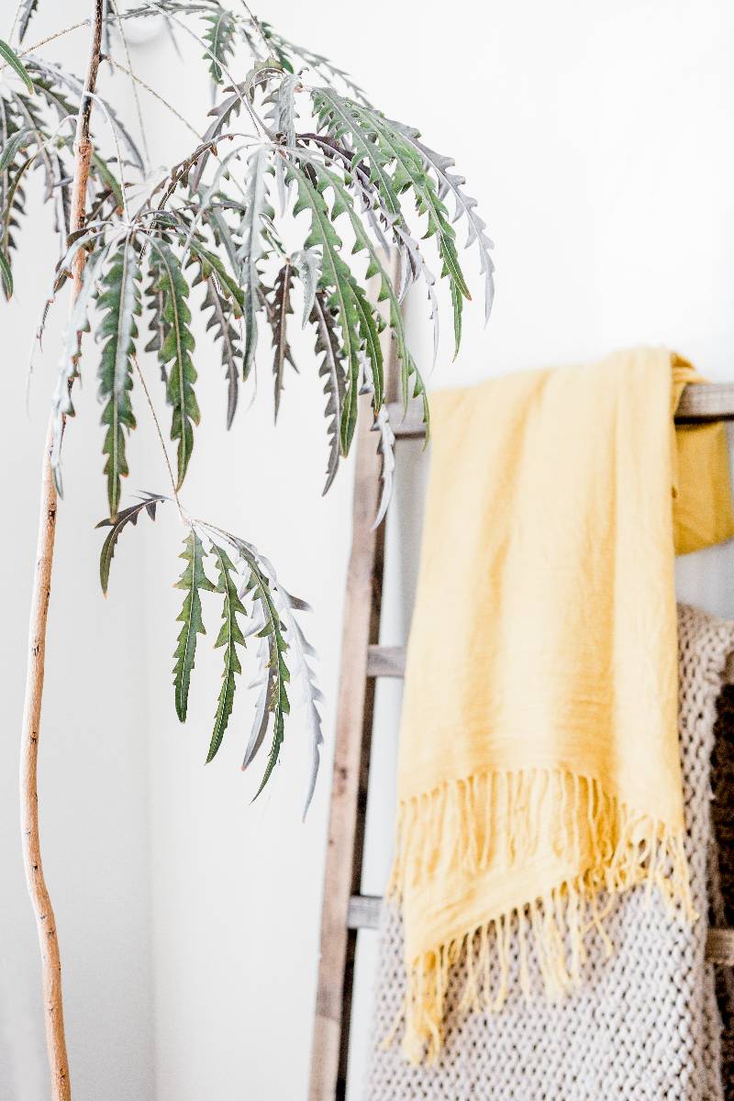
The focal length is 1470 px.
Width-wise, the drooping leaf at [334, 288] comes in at 21 mm.
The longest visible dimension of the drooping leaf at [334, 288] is 210 mm.
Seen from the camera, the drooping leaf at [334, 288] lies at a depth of 1033 mm.
